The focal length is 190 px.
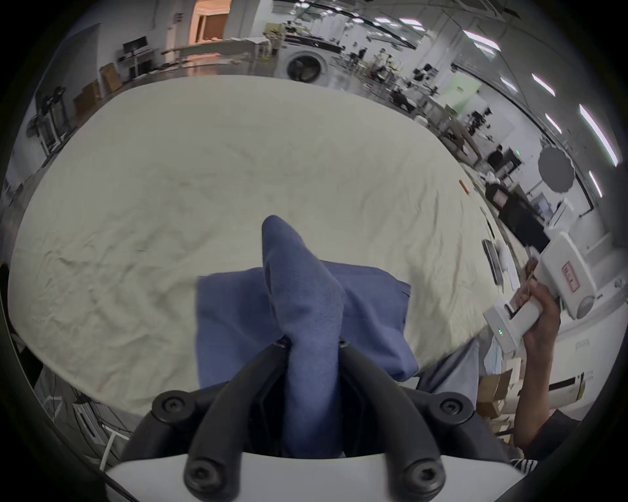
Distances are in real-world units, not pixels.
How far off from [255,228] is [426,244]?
32.5 centimetres

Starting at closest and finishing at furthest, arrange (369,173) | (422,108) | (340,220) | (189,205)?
(189,205) < (340,220) < (369,173) < (422,108)

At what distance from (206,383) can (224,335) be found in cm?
6.1

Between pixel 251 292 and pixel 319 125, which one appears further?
pixel 319 125

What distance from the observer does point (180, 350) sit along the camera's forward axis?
149mm

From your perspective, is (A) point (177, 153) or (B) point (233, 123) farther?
(B) point (233, 123)

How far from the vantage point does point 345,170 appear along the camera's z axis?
0.348 m

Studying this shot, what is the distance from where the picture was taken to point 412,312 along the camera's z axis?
267 millimetres

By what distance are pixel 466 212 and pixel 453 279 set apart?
12.72 inches

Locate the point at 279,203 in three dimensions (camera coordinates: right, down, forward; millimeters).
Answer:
(-52, -72, 266)

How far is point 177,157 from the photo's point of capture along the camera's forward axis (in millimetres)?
245

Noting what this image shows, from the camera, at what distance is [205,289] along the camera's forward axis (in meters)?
0.185

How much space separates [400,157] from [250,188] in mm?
455

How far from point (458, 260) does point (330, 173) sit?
1.187ft

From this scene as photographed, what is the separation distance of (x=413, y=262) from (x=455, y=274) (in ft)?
0.475

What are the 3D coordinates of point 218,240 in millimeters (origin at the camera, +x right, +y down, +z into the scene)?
(-121, -15, 214)

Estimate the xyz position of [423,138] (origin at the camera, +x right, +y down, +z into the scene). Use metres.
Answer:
(0.531, -0.554, 0.695)

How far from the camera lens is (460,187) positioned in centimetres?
57.2

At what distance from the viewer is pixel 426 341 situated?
0.834 ft

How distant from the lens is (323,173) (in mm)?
323

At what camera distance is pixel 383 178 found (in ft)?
1.252

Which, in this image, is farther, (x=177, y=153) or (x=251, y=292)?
(x=177, y=153)

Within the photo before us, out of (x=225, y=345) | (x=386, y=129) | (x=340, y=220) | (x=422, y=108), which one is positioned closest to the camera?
(x=225, y=345)
